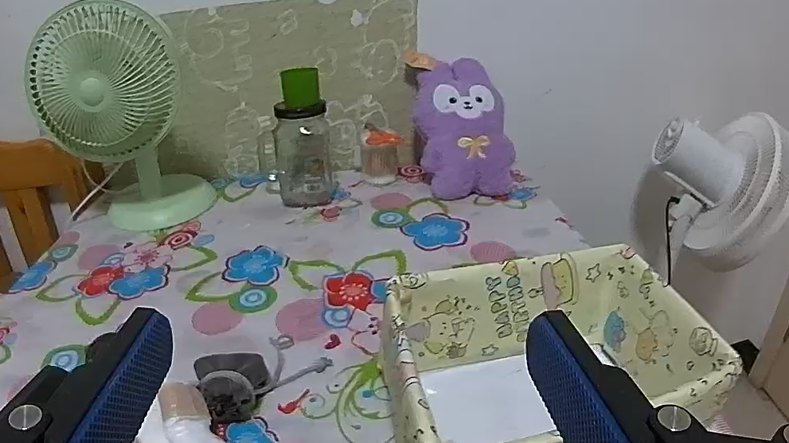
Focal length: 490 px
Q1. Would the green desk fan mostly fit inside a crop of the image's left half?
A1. yes

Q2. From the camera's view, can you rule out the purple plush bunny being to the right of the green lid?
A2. no

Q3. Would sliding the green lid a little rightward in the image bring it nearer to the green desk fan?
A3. no

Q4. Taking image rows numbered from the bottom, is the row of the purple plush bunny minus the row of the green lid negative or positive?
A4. negative

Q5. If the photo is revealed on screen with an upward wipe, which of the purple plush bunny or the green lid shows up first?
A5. the purple plush bunny

